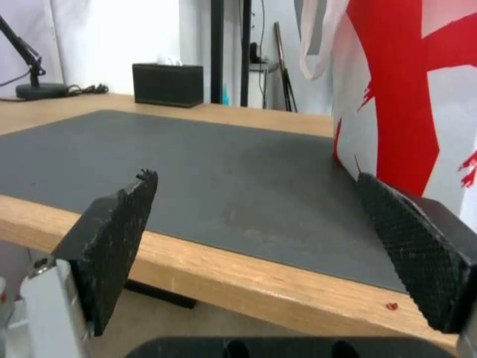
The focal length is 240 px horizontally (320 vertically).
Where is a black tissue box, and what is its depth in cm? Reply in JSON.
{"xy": [164, 85], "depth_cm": 77.7}
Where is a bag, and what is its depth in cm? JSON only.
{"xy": [405, 53], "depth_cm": 20.8}
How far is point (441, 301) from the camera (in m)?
0.07
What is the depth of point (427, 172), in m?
0.21
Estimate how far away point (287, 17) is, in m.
2.70
